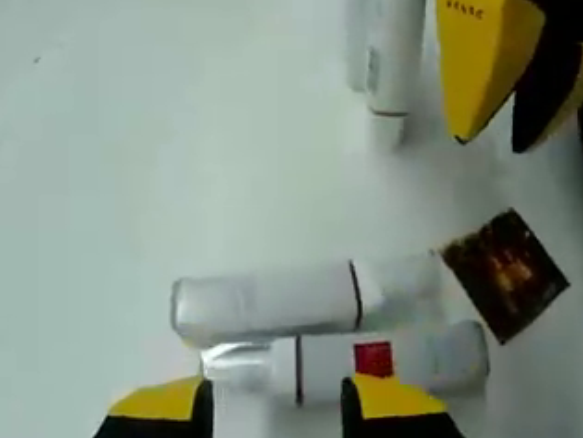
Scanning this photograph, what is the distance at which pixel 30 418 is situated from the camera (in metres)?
0.152

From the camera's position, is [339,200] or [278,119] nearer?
[339,200]

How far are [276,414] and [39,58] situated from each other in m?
0.458

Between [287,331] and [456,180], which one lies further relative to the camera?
[456,180]

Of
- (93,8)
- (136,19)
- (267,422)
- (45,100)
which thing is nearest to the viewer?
(267,422)

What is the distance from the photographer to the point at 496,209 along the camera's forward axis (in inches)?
8.55

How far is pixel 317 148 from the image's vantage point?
0.826ft

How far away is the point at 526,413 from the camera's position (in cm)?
14.8

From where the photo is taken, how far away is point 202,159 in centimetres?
25.1

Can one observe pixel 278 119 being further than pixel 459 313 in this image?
Yes

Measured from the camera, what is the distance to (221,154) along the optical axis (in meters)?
0.252

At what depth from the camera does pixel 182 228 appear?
22.0 centimetres

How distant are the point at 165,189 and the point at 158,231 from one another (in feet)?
0.105

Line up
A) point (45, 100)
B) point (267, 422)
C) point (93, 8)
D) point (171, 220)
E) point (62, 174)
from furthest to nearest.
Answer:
1. point (93, 8)
2. point (45, 100)
3. point (62, 174)
4. point (171, 220)
5. point (267, 422)

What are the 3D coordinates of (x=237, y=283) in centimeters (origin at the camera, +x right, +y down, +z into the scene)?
(-2.3, 2.8, 17.0)

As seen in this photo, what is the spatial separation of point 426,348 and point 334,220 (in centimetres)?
9.4

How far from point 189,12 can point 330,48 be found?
187mm

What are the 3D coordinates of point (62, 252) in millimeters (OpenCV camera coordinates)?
(-141, 22, 212)

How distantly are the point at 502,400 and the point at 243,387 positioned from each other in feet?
0.401

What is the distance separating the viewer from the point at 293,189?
0.233 m

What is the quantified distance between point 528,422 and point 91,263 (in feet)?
0.820

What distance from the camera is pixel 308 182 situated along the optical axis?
236mm

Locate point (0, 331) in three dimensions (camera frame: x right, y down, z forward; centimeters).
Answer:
(-17.1, 7.0, 18.0)
